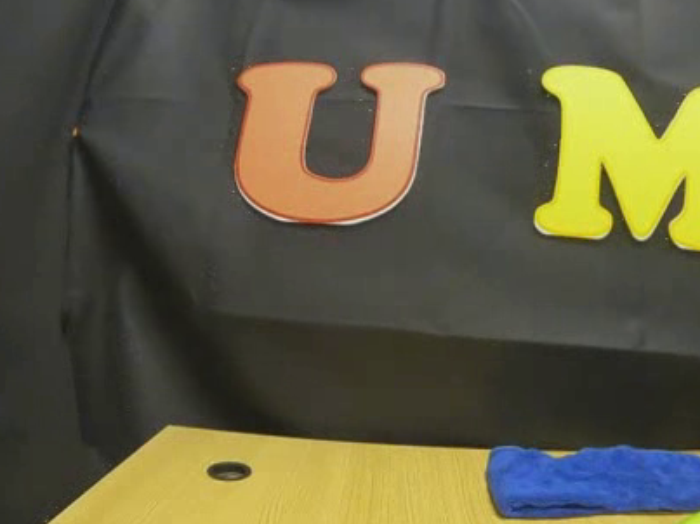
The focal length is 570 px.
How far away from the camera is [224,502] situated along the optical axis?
1.708 ft

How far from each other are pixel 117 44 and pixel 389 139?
1.763 ft

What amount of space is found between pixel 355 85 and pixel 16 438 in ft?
2.55

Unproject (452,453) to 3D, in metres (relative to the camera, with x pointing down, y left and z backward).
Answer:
(0.293, -0.137, -0.700)

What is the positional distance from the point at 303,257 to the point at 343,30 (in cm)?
43.2

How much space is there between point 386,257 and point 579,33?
0.51 meters

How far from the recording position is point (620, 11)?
2.454 feet

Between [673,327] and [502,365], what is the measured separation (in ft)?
0.83

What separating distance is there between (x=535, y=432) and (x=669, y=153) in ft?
1.66

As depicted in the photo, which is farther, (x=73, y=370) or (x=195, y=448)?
(x=73, y=370)

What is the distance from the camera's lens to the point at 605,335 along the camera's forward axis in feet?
2.27

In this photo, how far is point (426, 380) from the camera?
73.4 centimetres

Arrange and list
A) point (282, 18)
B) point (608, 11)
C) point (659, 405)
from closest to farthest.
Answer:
point (659, 405) < point (608, 11) < point (282, 18)

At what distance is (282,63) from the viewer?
33.35 inches

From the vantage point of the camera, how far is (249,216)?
806 mm

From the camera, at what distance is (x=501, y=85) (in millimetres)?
777

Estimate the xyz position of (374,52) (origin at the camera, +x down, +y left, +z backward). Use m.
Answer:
(-0.379, -0.028, -0.826)

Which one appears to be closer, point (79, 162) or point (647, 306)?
point (647, 306)

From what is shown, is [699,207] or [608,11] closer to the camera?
[699,207]

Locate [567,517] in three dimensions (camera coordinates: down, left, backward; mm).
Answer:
(303, -228, -495)

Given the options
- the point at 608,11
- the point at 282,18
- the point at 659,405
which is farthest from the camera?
the point at 282,18

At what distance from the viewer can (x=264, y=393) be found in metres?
0.78

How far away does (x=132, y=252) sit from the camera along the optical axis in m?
0.83
